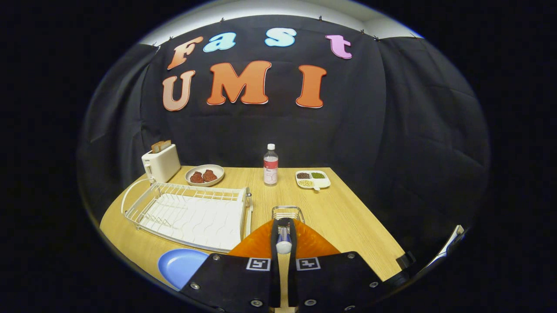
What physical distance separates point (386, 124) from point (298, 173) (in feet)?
2.163

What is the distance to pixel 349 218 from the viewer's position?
0.391 m

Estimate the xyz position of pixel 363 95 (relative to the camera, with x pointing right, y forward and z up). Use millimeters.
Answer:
(482, 666, 458)

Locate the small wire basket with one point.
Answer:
(288, 212)

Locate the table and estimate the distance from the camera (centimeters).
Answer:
[343, 217], 39.9 centimeters

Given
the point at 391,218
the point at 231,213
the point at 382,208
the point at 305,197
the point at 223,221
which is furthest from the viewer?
the point at 382,208

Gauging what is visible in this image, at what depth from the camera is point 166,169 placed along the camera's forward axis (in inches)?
20.11

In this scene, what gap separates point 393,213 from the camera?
586mm

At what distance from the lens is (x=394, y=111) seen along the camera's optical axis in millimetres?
587

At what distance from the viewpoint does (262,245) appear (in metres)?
0.086

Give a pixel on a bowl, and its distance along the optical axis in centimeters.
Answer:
(204, 174), 59.3 centimeters

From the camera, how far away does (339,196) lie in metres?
0.529

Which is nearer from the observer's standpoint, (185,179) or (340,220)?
(340,220)

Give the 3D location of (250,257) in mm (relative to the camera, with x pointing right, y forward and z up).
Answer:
(-19, 65, -65)

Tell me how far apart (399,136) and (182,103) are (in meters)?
1.263

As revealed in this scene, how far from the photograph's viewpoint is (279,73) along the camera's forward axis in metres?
0.609

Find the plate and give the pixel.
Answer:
(180, 264)

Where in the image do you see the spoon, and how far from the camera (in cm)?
(283, 241), 9.1 cm

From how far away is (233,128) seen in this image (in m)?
0.727

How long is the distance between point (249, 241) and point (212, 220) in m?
0.343

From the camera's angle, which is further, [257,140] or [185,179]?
[257,140]
